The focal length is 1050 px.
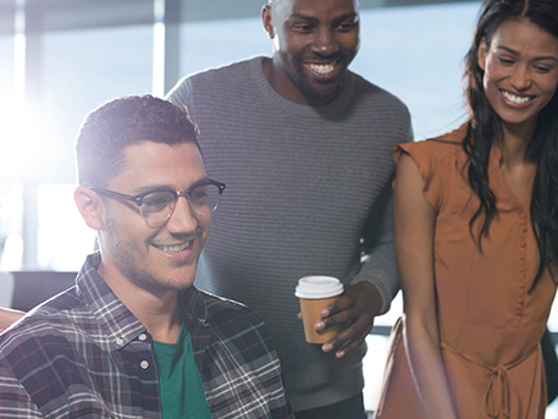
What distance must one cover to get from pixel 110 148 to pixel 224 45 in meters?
5.06

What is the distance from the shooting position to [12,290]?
3195 millimetres

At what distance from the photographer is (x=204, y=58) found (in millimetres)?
6600

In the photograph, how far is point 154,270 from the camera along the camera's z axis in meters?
1.55

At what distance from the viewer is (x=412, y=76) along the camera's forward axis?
5955 millimetres

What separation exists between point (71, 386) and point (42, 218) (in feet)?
18.8

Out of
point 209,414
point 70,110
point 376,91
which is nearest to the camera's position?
point 209,414

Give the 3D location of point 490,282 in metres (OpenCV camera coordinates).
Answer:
(0.39, 0.14, 2.00)

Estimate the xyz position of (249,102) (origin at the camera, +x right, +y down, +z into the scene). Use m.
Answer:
(-0.06, -0.22, 2.21)

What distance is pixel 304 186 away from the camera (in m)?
2.18

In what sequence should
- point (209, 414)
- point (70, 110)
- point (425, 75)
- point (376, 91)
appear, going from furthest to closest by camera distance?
1. point (70, 110)
2. point (425, 75)
3. point (376, 91)
4. point (209, 414)

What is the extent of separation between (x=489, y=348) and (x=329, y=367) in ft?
1.09

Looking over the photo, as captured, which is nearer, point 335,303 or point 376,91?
point 335,303

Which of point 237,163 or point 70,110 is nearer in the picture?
point 237,163

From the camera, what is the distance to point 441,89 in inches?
233

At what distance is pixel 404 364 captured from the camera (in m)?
2.13

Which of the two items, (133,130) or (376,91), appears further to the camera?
(376,91)

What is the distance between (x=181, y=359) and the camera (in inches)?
62.6

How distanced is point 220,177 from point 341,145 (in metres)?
0.26

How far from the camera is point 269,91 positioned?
2.22 m

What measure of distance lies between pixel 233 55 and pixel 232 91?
172 inches

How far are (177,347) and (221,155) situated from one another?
67cm

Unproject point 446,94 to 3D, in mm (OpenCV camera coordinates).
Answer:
(909, -622, 5907)
